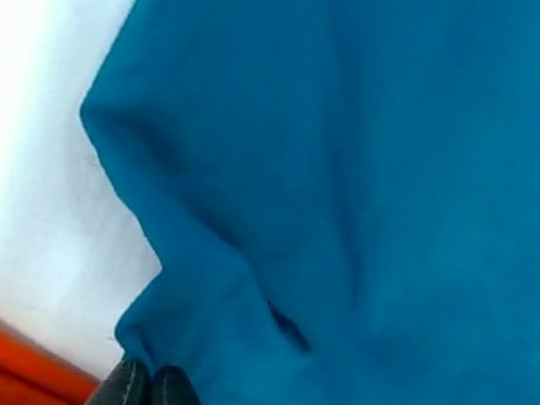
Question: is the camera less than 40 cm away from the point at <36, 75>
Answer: Yep.

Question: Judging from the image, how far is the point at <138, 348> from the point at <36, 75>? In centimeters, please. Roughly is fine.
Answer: Roughly 7 cm.

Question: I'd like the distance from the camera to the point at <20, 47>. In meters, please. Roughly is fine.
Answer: Roughly 0.15 m.

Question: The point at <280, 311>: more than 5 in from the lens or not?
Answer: Yep.

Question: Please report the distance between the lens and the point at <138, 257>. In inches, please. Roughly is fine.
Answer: Roughly 7 in.

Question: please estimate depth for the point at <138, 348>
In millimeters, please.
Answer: Roughly 162 mm.

